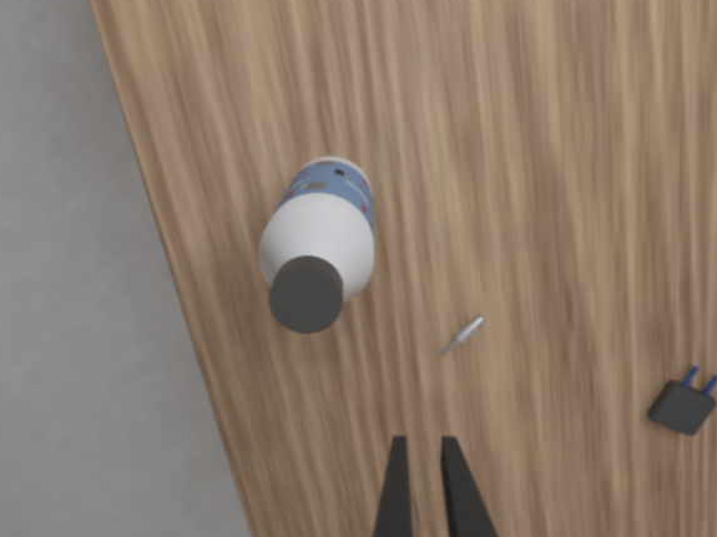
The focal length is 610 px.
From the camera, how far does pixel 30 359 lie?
1259 mm

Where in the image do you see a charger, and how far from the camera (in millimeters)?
[683,405], 445 millimeters

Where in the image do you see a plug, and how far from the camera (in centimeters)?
(464, 333), 43.3 centimeters

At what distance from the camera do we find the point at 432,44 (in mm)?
374

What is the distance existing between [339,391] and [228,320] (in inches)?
3.90

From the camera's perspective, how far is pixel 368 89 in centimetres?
38.4

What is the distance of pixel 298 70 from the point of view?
0.381 m

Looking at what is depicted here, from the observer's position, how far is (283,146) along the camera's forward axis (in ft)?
1.305

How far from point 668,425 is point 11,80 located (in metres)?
1.126

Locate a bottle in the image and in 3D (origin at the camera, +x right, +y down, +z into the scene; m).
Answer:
(318, 244), at (-0.017, -0.010, 0.265)

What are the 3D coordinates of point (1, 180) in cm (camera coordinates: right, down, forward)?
(-64.9, -16.2, 112.9)

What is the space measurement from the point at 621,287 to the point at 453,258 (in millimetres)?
124

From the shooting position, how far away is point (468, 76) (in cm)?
38.0

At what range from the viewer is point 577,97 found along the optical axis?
383 mm

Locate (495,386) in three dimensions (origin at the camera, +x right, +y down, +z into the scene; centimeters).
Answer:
(10.5, 9.0, 45.8)

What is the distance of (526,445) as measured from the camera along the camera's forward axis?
1.564ft
